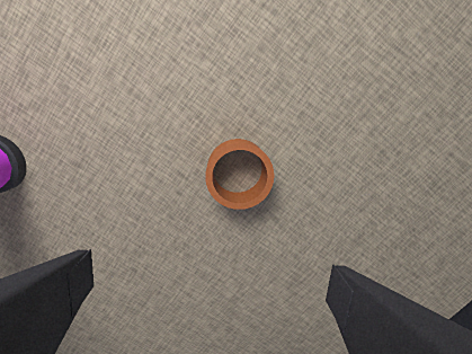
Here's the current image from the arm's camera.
How far to the left or right of where the gripper is pointing is the spot at 71,248 in cm?
left by 25.0

From the TCP, which is closer: the spot at 213,24 or the spot at 216,168?
spot at 216,168

How far must you still advance to be level with the roll of tape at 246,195 in cm?
27.5

